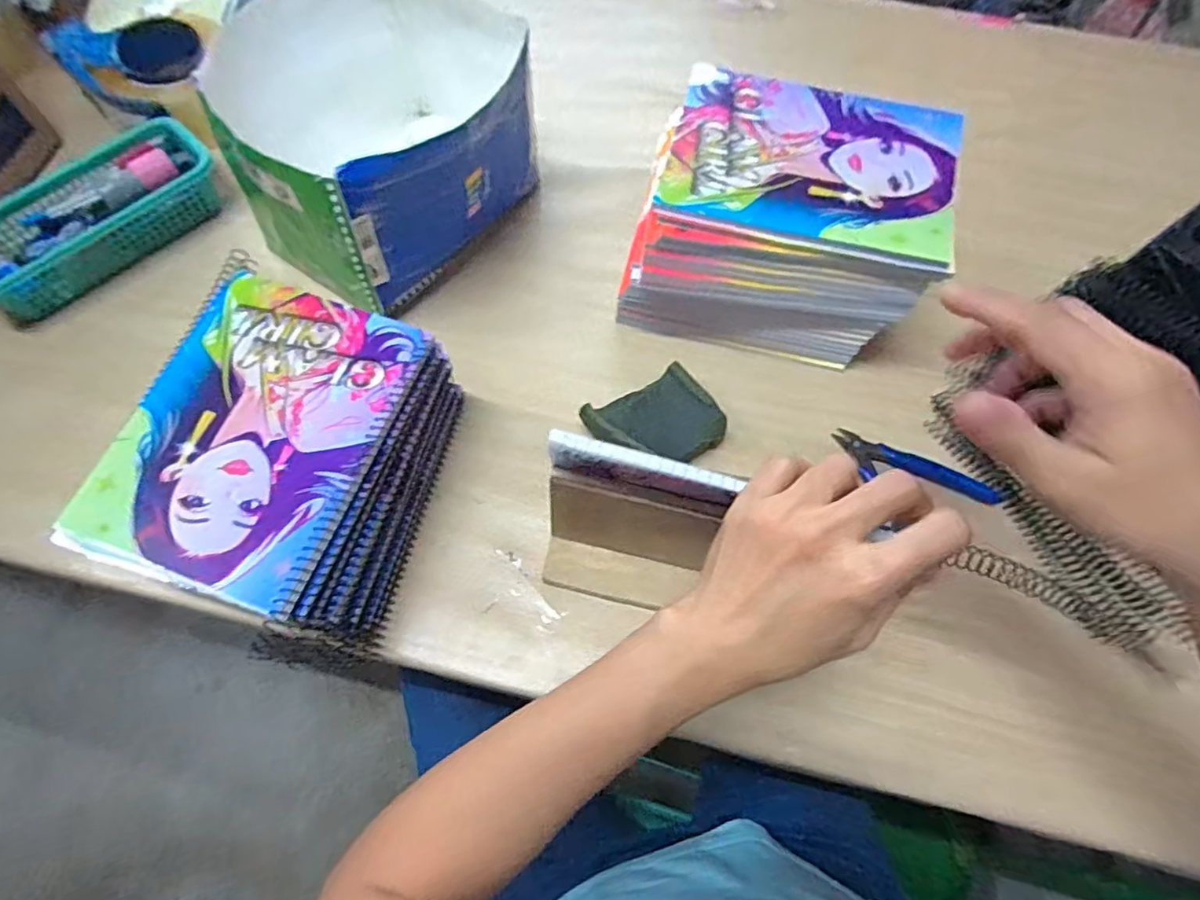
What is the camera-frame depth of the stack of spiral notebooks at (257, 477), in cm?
39.8
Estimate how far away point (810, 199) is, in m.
0.395
